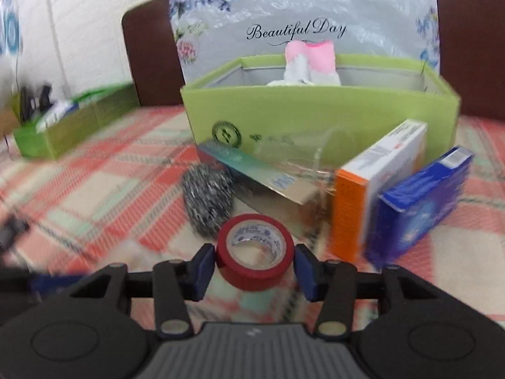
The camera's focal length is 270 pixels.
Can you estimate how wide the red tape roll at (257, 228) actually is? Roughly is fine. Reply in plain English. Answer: Close to 0.04m.
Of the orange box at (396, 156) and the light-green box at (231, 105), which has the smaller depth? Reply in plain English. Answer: The orange box.
